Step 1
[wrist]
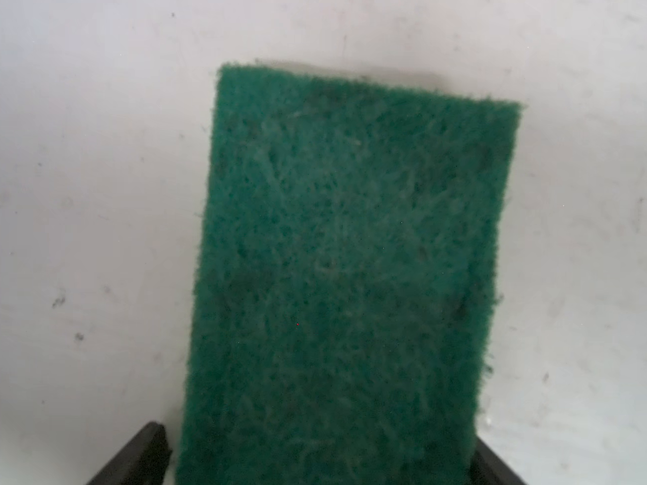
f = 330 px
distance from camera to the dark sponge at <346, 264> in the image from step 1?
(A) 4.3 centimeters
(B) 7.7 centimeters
B
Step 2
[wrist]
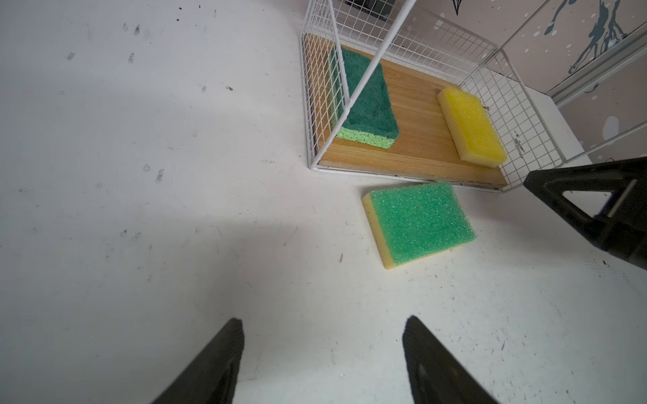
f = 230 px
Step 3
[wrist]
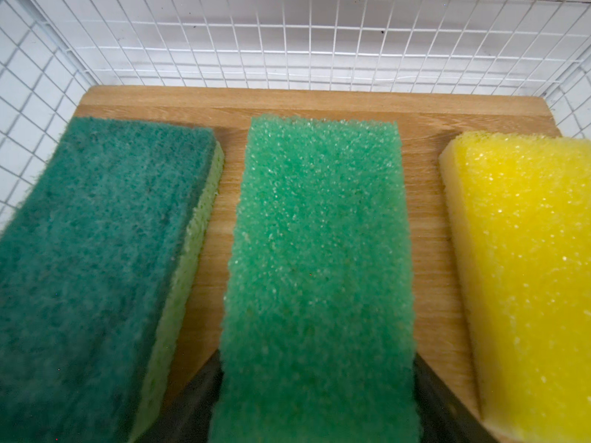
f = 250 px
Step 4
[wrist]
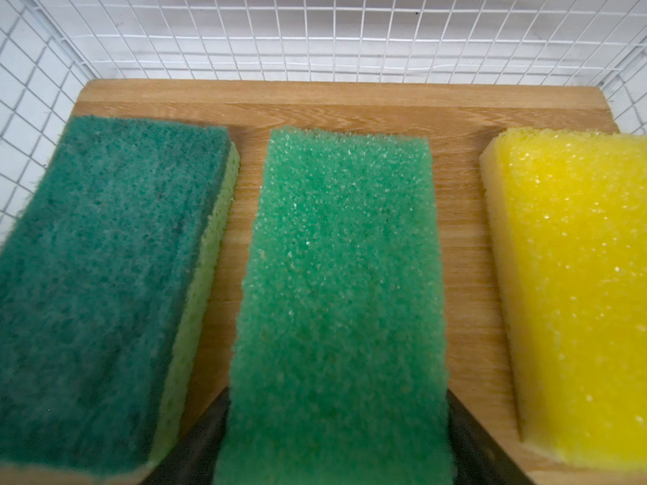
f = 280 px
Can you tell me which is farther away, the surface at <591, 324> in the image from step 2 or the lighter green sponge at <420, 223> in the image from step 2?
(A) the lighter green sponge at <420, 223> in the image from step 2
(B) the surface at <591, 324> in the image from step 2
B
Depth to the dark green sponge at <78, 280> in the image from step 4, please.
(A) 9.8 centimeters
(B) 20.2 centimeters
A
